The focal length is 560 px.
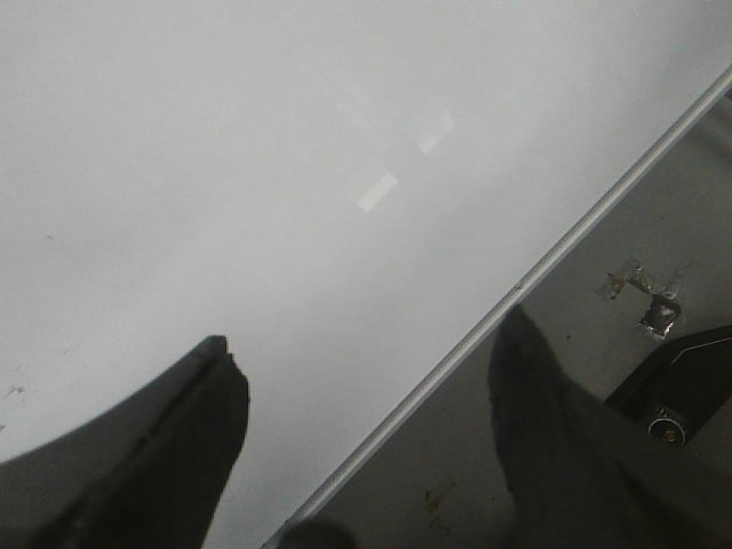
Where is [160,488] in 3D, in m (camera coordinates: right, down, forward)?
(-0.029, 0.034, 0.080)

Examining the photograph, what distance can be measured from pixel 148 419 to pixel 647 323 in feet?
3.70

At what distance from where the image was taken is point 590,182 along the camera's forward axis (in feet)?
1.36

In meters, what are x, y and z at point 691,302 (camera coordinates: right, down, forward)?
(0.604, 0.099, 1.053)

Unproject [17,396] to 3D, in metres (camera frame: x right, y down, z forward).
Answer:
(-0.170, 0.072, 0.275)

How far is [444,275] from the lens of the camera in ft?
1.26

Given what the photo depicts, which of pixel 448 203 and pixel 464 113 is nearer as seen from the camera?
pixel 464 113

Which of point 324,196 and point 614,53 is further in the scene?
point 614,53

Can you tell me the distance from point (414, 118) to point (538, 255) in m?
0.17

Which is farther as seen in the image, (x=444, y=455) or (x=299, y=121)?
(x=444, y=455)

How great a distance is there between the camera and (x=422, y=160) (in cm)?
33.4

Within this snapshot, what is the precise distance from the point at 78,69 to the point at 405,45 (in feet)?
0.51

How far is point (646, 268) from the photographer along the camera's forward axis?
42.64 inches

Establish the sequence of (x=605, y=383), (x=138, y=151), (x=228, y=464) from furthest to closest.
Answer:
(x=605, y=383)
(x=138, y=151)
(x=228, y=464)

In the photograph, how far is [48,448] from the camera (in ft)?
0.25

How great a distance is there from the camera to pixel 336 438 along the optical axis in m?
0.40

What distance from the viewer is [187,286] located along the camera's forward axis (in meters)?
0.30

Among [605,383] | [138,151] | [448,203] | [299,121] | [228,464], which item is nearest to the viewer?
[228,464]

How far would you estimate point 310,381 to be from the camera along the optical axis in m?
0.37

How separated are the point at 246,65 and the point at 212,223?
0.263 feet

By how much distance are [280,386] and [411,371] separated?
102 mm

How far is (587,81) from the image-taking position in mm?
368

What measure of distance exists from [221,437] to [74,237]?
19.2cm
